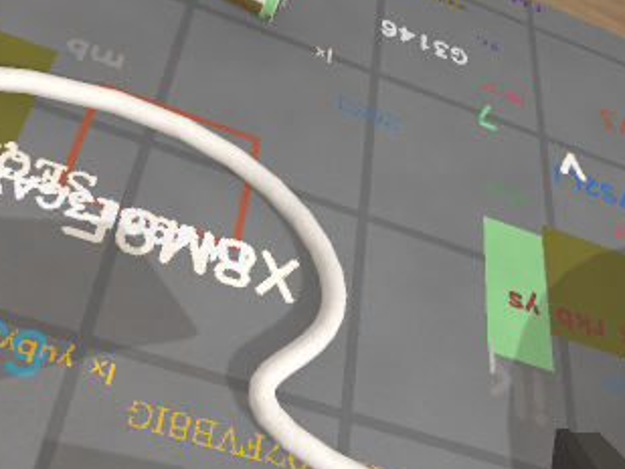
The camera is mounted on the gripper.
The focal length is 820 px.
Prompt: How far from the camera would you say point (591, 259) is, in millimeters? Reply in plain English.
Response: Point (591, 259) sits 237 mm from the camera.

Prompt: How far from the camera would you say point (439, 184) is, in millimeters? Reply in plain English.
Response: Point (439, 184) sits 231 mm from the camera.

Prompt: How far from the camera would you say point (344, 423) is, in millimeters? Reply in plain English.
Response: Point (344, 423) sits 174 mm from the camera.

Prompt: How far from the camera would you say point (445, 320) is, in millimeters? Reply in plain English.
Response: Point (445, 320) sits 202 mm from the camera.

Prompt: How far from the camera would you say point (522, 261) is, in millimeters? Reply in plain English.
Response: Point (522, 261) sits 225 mm from the camera.

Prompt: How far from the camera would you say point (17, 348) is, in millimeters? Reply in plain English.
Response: Point (17, 348) sits 156 mm from the camera.

